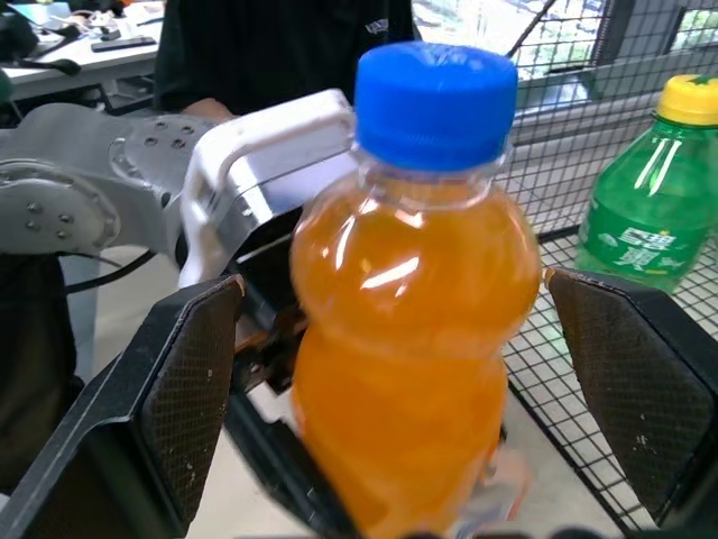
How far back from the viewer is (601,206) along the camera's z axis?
0.236m

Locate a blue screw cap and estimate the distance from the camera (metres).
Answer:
(435,110), 0.065 metres

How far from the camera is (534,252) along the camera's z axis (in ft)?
0.309

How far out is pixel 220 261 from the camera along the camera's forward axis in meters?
0.128

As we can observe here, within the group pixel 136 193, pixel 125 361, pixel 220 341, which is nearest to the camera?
pixel 125 361

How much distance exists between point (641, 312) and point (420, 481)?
70mm

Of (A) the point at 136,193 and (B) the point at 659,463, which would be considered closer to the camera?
(B) the point at 659,463

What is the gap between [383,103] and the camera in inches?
2.66

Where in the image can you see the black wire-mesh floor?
(561, 394)

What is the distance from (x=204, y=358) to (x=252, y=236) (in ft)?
0.152

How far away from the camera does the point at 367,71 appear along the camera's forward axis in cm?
7.0

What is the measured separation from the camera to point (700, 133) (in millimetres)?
203

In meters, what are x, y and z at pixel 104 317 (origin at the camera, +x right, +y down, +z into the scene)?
(-0.180, 0.036, 0.318)

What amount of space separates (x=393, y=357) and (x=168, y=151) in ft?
0.500

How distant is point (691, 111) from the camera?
0.199 meters

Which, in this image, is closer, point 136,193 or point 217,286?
point 217,286

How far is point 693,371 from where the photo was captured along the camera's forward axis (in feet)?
0.198

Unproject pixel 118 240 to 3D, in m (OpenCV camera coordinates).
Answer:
(-0.112, -0.013, 0.209)

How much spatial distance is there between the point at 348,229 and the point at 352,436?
0.052m
